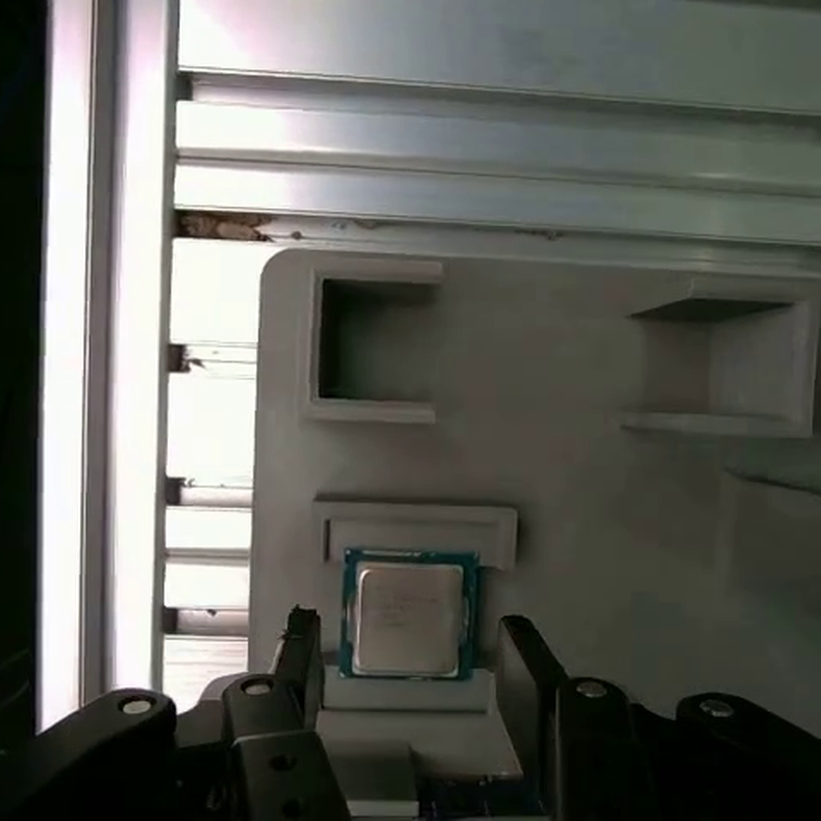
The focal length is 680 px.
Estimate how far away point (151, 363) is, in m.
0.202
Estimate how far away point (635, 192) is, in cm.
20.7
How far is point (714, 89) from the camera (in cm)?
20.6
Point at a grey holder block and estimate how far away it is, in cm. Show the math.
Location: (732, 342)
Opposite edges: (647, 352), (815, 362)
Span in the image = sqrt((815 - 647)^2 + (362 - 352)^2) = 168 px
Physical span ≈ 4.6 cm
Distance = focal length * physical span / span in the image = 680 * 4.6 / 168 = 18.6 cm
